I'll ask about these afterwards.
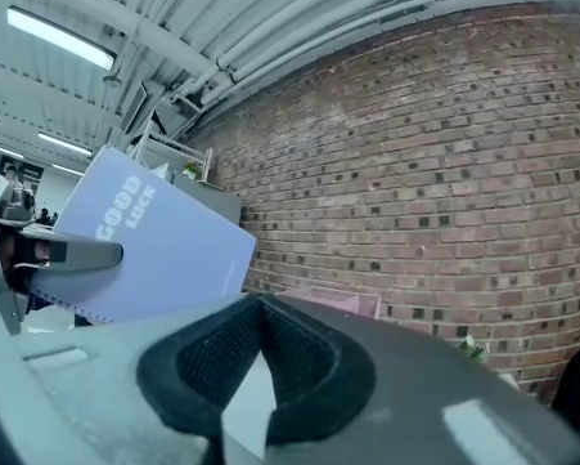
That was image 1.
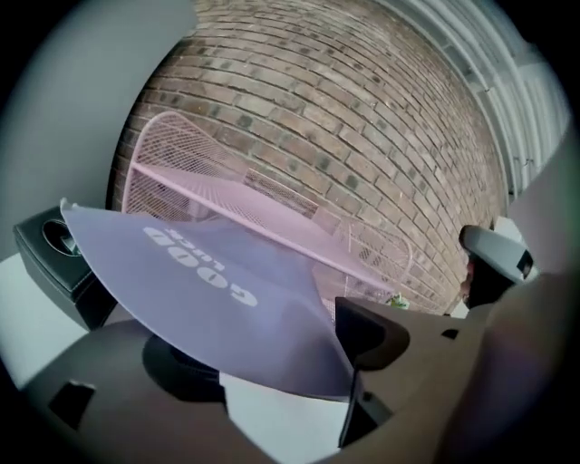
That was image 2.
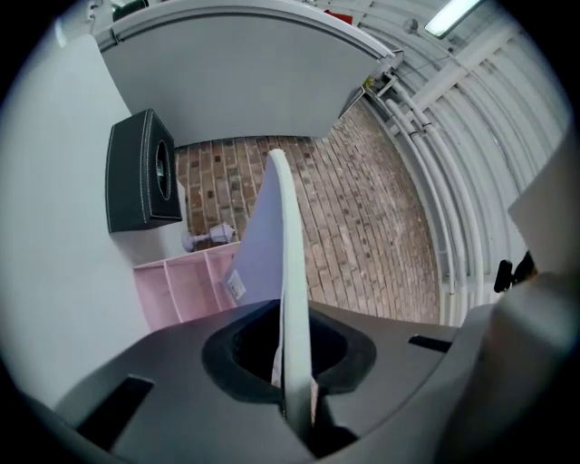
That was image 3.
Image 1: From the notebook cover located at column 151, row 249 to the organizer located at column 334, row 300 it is 0.843 m.
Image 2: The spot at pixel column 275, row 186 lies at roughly 0.374 m from the camera.
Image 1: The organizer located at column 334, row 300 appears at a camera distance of 0.894 m.
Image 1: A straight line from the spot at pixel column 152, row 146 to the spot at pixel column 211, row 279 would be 1.523 m long.
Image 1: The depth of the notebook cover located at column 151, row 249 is 0.186 m.
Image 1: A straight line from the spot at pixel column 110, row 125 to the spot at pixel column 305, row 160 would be 3.535 m long.
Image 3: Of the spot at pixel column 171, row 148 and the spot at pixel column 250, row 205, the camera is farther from the spot at pixel column 250, row 205.
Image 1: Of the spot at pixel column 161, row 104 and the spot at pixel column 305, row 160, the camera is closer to the spot at pixel column 305, row 160.
